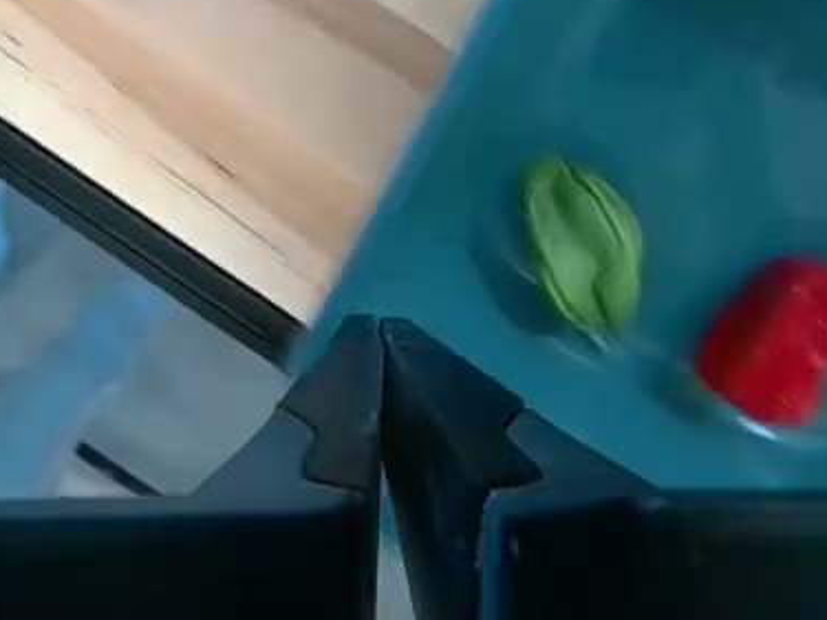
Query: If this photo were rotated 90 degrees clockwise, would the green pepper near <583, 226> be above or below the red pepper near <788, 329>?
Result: Above.
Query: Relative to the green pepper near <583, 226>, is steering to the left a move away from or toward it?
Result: Away from.
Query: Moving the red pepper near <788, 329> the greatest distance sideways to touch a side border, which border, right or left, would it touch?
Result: Left.
